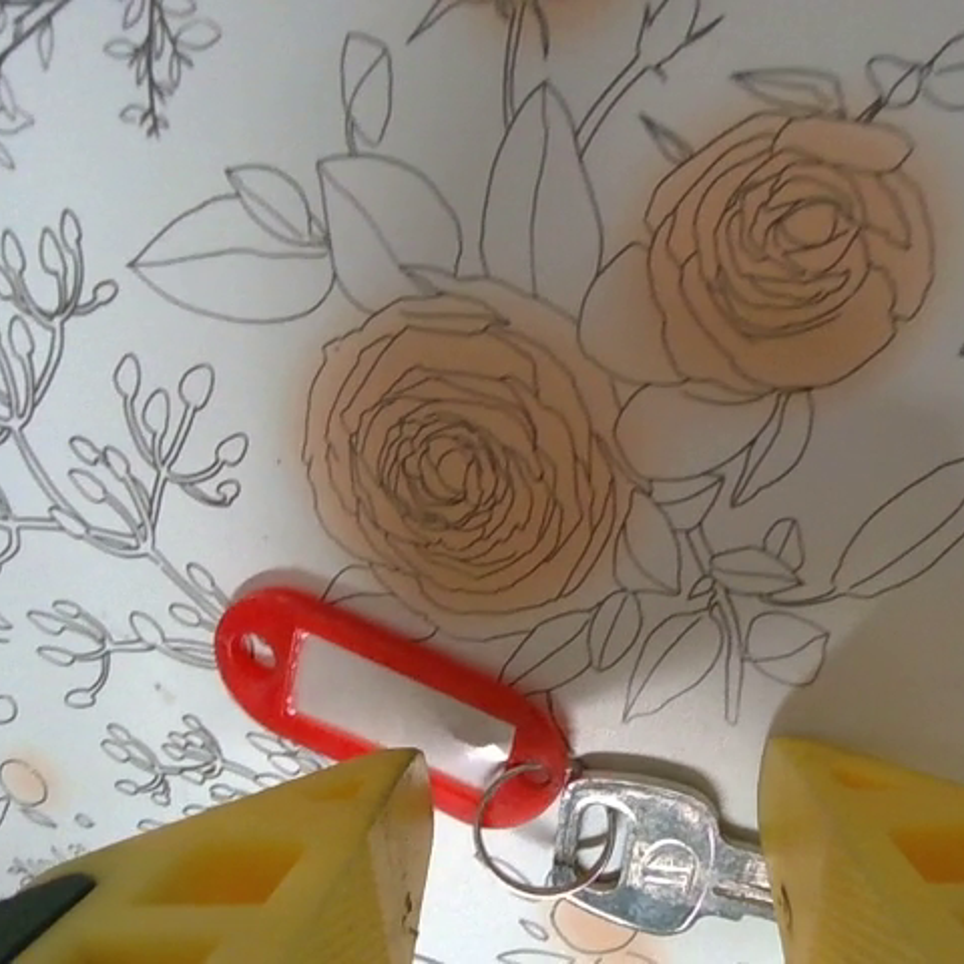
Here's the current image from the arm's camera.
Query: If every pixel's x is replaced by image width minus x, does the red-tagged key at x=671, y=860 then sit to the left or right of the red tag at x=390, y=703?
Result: Left
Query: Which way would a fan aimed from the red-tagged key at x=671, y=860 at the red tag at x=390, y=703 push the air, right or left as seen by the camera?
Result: Left
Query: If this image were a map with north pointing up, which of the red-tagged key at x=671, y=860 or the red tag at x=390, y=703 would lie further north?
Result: The red tag
